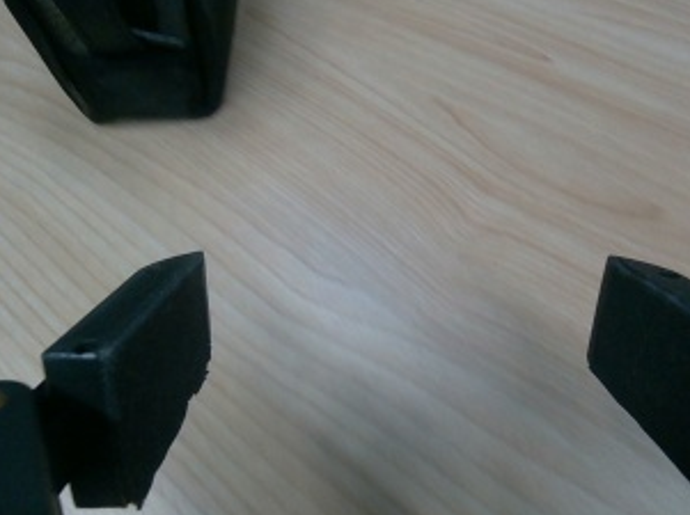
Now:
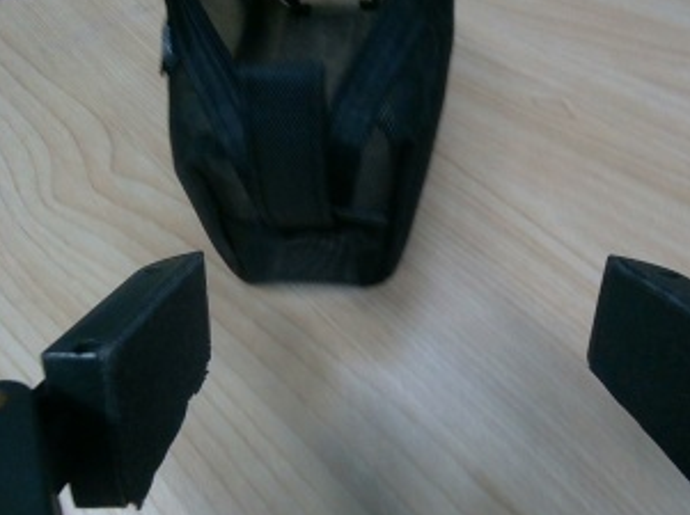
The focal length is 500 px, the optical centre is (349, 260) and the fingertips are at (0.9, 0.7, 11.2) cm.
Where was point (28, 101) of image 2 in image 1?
out of view
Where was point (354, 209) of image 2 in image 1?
[158, 33]
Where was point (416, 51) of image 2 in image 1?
out of view
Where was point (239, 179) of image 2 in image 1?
[54, 2]
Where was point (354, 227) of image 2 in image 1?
[163, 53]
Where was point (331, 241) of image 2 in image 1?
[150, 71]
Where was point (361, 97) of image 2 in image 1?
out of view
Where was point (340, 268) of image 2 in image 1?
[168, 101]
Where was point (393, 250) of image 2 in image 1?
[211, 85]
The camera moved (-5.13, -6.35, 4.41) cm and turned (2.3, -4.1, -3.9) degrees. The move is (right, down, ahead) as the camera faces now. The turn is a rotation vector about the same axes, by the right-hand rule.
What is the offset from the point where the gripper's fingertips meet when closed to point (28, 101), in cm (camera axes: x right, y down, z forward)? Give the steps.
Same point in image 1: out of view, so can't triangulate
Estimated depth ≈ 24.5 cm
Right of the camera ≈ -15.9 cm
Down from the camera ≈ -7.9 cm
From the fingertips = (right, down, depth) - fingertips = (-15.9, -7.9, 24.5) - (0.9, 0.7, 11.2) = (-16.8, -8.6, 13.3) cm
If I closed now, would that point be between the fingertips? no
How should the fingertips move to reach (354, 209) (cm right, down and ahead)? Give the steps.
Same point in image 1: (158, 33)
Lens distortion: small
With the camera's turn undone = (158, 33) rotated by (-2.3, 4.1, 3.9) degrees = (215, 51)
Shift in y = 51 - 209 = -158 px
Pixels from centre = 51 - 260 = -209 px
Depth = (focal length · move down - pixels from centre · move ahead) / shift = (500 · (-6.35) - (-209) · 4.41) / (-158) = (-3175 - (-921.69)) / (-158) = -2253.31 / (-158) = 14.3 cm
Right of the camera = (x - centre x) · depth / focal length = (354 - 349) · 14.3 / 500 = 0.1 cm
Down from the camera = (y - centre y) · depth / focal length = (209 - 260) · 14.3 / 500 = -1.5 cm
From the fingertips = (right, down, depth) - fingertips = (0.1, -1.5, 14.3) - (0.9, 0.7, 11.2) = (-0.8, -2.2, 3.1) cm
If I closed now, would that point be between the fingertips? no
